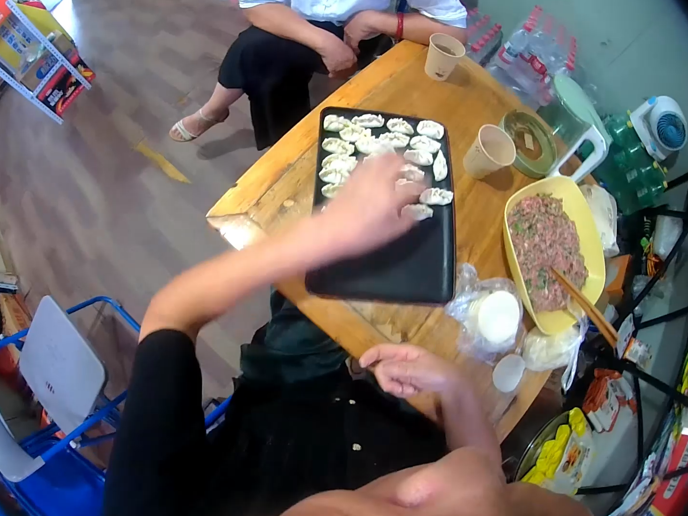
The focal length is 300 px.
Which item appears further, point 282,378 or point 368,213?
point 282,378

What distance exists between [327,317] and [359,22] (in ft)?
2.14

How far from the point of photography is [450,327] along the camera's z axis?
0.45 m

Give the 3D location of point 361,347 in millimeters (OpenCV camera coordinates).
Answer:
(27, 131, 424)

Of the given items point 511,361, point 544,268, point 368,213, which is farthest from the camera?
point 511,361

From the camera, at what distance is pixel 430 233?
0.46 meters

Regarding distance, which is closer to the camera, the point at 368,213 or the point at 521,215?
the point at 368,213

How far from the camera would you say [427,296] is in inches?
17.86

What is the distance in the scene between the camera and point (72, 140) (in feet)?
3.25

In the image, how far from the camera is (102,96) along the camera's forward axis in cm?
107.4

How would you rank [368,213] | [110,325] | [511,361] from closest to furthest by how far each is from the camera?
1. [368,213]
2. [511,361]
3. [110,325]

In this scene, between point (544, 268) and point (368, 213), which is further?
point (544, 268)

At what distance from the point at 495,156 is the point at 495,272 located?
0.657ft

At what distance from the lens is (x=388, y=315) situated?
43.6 centimetres

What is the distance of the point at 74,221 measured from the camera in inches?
35.70

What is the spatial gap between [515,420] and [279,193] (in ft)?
1.98

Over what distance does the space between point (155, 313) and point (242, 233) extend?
0.604 feet

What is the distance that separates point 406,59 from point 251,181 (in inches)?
17.05

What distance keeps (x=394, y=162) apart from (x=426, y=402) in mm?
361

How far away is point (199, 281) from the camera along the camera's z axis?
11.97 inches

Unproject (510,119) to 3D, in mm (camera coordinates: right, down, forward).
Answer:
(345, -274, 481)

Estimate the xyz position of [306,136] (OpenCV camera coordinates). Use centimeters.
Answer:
(-5.9, -20.7, 47.1)

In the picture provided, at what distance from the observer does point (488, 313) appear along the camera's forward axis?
1.351 ft
